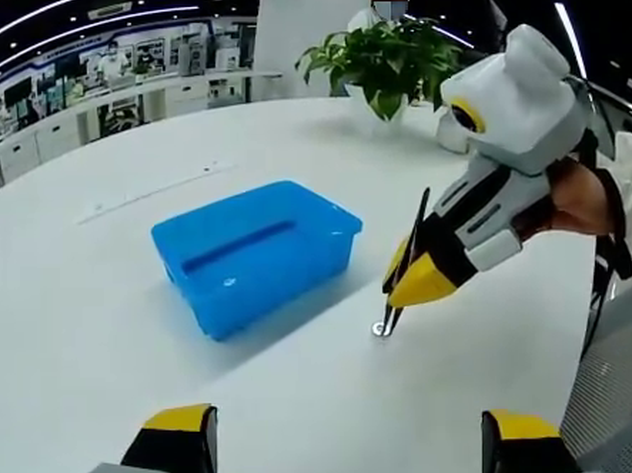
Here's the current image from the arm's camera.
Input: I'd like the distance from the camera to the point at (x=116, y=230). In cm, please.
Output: Approx. 34.4 cm.
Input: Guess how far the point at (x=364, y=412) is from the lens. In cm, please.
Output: Approx. 18.1 cm.
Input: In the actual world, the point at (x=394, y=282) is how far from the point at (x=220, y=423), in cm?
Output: Approx. 15.8 cm.
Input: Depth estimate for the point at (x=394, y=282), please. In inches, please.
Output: Approx. 8.0 in.
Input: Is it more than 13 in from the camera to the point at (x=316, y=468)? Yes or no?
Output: No.
